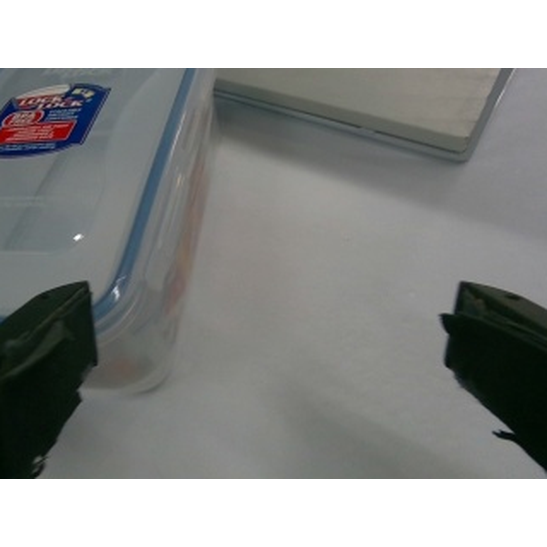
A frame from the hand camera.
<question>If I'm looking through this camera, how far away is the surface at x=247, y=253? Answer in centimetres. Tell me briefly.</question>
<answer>Roughly 19.3 cm from the viewpoint.</answer>
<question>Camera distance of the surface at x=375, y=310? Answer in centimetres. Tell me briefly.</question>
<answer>Approximately 17.1 cm.</answer>
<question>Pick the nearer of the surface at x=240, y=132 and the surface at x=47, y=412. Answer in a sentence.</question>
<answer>Pretty sure it's the surface at x=47, y=412.</answer>
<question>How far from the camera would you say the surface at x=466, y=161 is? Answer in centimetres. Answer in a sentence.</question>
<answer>That's 22.4 cm.</answer>
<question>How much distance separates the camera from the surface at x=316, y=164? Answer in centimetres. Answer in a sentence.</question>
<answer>The camera is 23.1 cm from the surface at x=316, y=164.</answer>
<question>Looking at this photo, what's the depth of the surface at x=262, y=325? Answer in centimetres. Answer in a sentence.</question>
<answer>It's roughly 16.9 cm from the lens.</answer>
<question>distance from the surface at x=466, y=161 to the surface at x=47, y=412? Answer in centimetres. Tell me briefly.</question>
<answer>approx 23.8 cm</answer>
